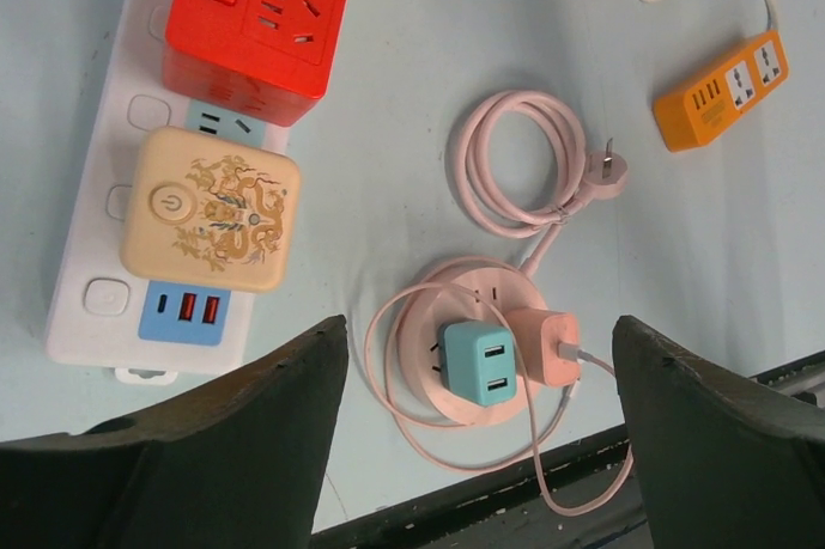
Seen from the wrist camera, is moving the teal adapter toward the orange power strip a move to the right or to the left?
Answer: right
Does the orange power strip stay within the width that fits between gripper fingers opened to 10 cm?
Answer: yep
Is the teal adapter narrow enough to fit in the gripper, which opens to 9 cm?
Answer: yep
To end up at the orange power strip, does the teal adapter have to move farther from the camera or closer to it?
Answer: farther
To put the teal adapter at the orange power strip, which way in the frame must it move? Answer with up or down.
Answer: up
